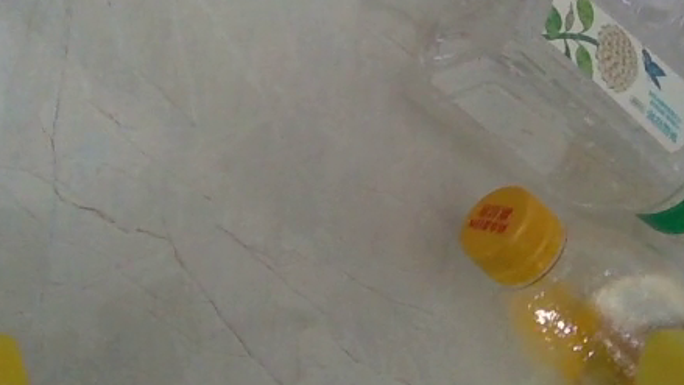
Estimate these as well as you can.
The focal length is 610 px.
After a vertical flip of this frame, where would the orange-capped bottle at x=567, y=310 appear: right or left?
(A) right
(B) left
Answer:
A
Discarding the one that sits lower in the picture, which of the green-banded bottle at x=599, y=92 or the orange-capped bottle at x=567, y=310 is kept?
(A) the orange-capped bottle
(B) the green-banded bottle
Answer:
B
